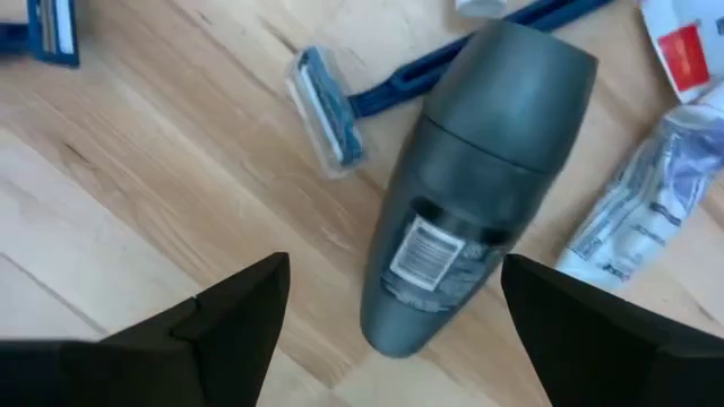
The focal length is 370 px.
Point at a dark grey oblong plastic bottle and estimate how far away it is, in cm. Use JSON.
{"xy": [475, 182], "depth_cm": 10.0}
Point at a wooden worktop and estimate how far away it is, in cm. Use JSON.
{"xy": [137, 170], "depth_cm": 14.0}
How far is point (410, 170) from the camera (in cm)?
10.9
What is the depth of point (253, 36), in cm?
12.9
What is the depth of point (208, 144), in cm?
13.7
